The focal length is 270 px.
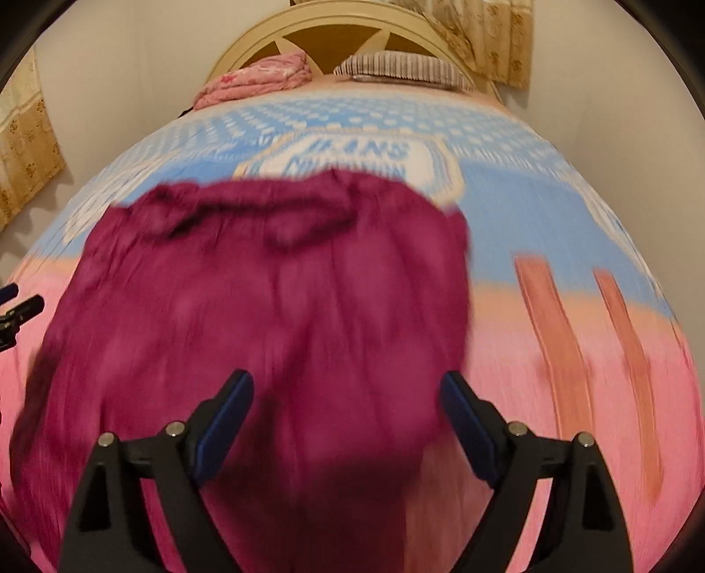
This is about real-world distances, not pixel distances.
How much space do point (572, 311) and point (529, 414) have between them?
113 millimetres

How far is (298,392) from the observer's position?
0.435 ft

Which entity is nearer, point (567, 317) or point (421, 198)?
point (567, 317)

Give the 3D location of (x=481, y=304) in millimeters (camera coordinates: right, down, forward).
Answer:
(105, 3, 192)

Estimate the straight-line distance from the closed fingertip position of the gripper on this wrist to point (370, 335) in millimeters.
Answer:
28

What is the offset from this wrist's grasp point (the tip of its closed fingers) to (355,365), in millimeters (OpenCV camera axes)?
(5, -3, 11)

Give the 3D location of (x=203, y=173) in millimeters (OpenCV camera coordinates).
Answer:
(-222, -201, 353)

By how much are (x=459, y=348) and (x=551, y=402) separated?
3.46 inches

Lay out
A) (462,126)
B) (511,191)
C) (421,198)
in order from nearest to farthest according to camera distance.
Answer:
(421,198) < (511,191) < (462,126)

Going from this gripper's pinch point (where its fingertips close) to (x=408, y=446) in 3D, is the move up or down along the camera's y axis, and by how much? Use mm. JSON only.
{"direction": "down", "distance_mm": 33}

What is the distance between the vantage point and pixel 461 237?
0.177 meters

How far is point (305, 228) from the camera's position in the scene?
0.683 feet

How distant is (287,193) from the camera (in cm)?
23.2

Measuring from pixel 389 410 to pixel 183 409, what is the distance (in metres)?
0.107

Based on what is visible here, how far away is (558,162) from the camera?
1.368ft

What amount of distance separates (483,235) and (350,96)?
714 millimetres

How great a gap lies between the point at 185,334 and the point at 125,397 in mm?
60

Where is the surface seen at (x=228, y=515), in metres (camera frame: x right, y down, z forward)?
(-0.056, 0.103, 0.092)

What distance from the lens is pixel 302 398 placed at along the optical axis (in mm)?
130

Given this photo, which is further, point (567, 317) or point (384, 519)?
point (567, 317)

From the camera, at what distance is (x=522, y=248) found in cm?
22.9

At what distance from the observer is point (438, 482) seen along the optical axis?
0.381 feet

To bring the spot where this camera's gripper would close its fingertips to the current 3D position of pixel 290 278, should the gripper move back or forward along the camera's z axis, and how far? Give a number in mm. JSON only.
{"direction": "forward", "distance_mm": 34}

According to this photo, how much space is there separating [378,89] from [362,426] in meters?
1.063

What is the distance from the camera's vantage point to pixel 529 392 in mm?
143

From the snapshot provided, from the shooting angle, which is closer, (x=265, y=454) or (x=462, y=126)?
(x=265, y=454)

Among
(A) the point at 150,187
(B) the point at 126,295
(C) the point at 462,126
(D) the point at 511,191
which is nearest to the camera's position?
(B) the point at 126,295
